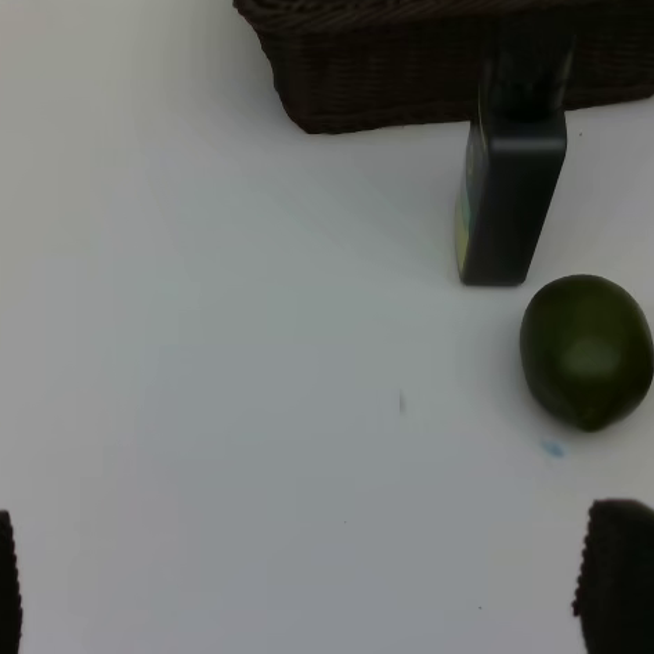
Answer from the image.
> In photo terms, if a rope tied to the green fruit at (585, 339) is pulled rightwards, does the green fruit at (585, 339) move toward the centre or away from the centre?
away from the centre
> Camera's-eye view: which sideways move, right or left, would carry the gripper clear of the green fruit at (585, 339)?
left
